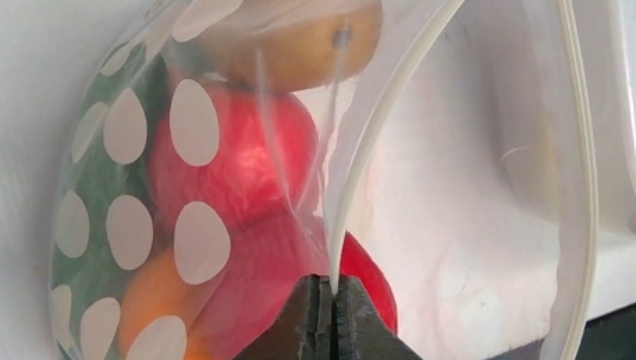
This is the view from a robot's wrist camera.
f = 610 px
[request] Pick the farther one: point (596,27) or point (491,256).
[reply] Point (491,256).
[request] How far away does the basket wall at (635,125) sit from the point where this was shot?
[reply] 282 mm.
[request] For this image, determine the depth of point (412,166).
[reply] 414 mm.
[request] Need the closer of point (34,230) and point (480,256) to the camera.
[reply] Point (34,230).
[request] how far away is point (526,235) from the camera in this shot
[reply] 445 mm.
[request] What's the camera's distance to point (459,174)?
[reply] 426 mm.
